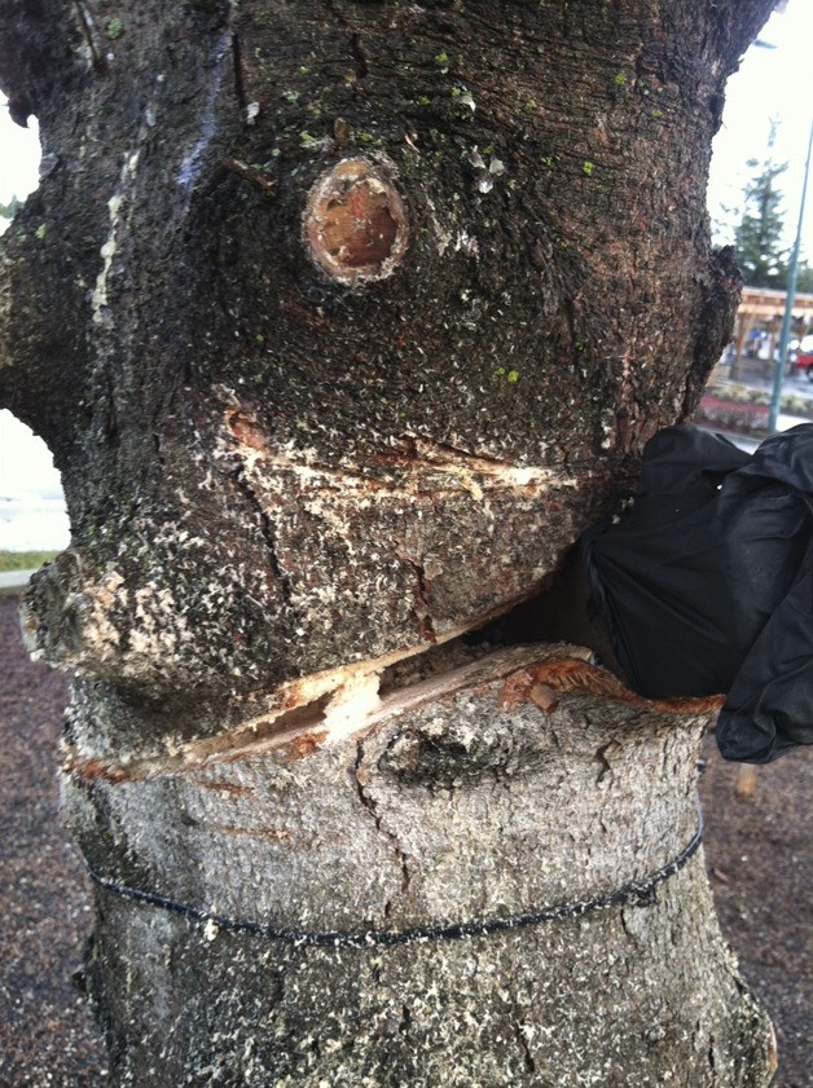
Q1. is the round knot on trunk @ column 356, row 223 thinner than 0.04 m across
Answer yes or no.
A1. no

Q2. To pick up the crack in bark @ column 381, row 828, how wide is it across? (in m) Digits only.
A2. 0.006

Q3. Figure out the length of the crack in bark @ column 381, row 828. (in m) Digits only.
A3. 0.103

